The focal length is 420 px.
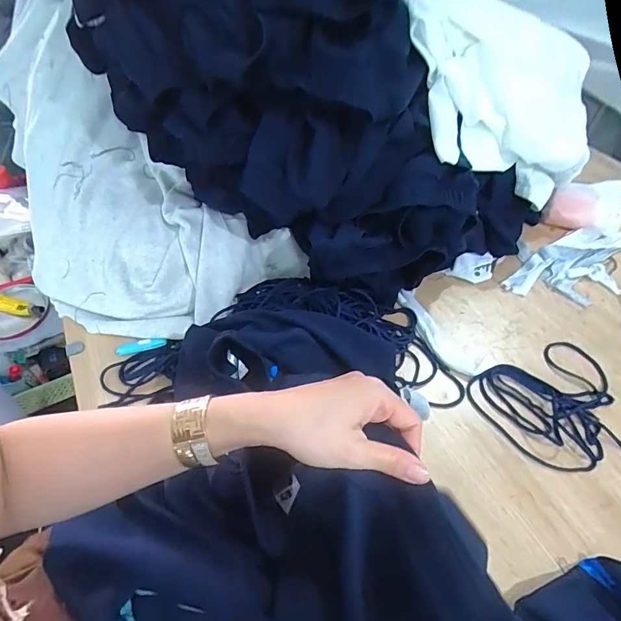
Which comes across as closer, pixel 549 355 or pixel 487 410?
pixel 487 410

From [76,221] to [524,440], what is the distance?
70.8 cm

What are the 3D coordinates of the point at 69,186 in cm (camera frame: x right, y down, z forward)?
(-38.0, -19.6, 63.6)

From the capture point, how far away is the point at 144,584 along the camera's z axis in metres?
0.361

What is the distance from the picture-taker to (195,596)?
0.361m

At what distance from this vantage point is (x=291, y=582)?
1.185 ft

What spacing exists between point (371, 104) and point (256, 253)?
0.277m

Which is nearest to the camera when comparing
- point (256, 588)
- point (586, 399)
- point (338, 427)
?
point (338, 427)

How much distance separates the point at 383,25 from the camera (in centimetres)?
51.7

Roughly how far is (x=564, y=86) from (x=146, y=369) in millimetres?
764

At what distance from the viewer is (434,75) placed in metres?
0.581

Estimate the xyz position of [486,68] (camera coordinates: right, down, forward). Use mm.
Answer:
(266, -369, 647)

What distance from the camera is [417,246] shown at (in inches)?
23.36

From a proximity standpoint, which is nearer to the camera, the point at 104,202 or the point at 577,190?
the point at 104,202

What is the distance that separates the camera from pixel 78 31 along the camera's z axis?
21.96 inches

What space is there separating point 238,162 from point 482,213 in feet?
1.280

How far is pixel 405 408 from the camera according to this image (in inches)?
12.15

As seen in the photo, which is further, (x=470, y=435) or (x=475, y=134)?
(x=475, y=134)

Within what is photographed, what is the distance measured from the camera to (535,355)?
622 mm

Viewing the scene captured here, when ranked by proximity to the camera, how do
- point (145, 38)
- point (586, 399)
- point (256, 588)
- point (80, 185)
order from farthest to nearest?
point (80, 185) > point (586, 399) > point (145, 38) > point (256, 588)

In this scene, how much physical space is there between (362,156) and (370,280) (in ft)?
0.550

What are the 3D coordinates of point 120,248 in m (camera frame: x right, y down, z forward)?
(-0.282, -0.092, 0.604)

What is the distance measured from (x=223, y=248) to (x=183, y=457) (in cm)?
38.9
